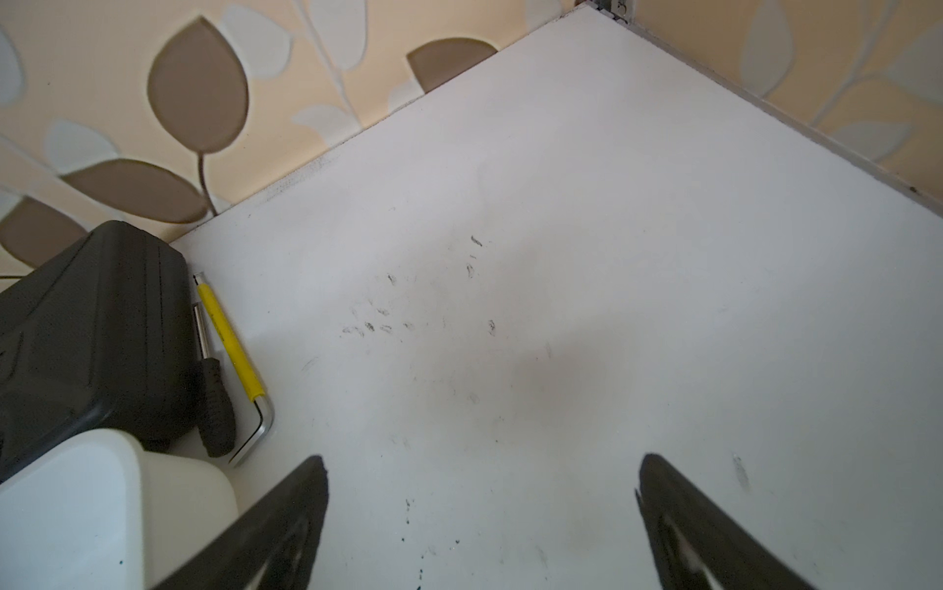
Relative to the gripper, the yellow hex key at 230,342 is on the left.
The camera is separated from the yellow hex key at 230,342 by 25.6cm.
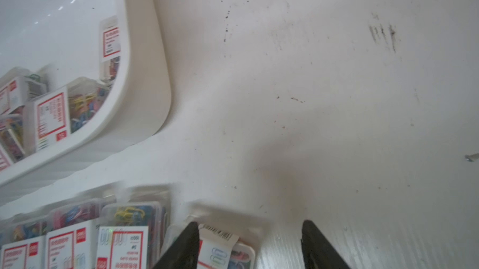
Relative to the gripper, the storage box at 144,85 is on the left.
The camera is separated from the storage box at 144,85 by 14.0cm.
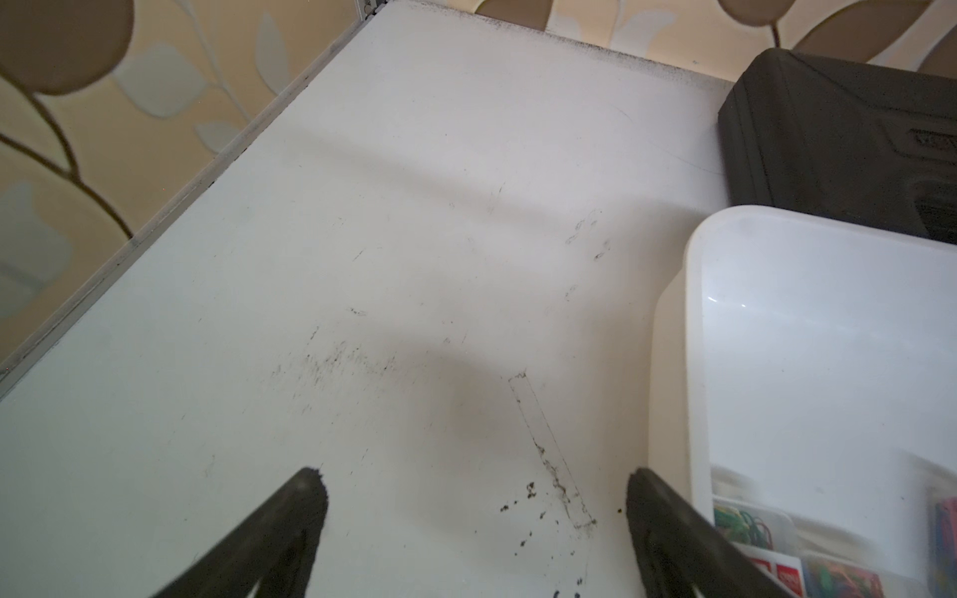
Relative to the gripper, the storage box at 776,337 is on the right.
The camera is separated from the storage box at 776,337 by 22.7cm.
